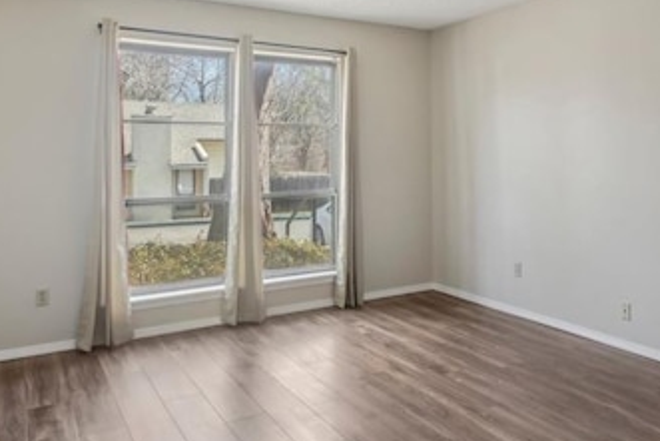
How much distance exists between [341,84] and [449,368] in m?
2.76

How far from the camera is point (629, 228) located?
390 centimetres

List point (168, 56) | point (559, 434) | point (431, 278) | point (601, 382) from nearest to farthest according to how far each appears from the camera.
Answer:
point (559, 434) < point (601, 382) < point (168, 56) < point (431, 278)

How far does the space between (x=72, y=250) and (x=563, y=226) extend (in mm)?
3507

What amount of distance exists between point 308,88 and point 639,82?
2916 millimetres

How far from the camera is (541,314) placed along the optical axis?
475 cm

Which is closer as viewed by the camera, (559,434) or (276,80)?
(559,434)

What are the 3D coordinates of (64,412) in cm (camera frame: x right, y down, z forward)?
(-132, 97, 365)

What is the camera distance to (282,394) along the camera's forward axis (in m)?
3.68

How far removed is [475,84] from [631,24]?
172cm

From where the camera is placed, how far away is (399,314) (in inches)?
208

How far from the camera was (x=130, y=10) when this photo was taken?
15.7 ft

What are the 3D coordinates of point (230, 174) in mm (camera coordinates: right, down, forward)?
(-770, -388, 5255)

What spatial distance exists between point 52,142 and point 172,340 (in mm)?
1611

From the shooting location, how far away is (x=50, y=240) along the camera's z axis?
471cm

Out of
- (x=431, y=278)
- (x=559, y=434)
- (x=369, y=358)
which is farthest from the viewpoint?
(x=431, y=278)

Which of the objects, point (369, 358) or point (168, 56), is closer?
point (369, 358)

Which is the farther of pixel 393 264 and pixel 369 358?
pixel 393 264

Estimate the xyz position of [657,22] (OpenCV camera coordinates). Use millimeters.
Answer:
(2092, -1265, 3579)

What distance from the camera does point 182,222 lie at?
521cm

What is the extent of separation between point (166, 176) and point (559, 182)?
3.03m

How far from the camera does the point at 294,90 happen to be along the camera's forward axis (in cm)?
556

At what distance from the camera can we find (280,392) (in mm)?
3709
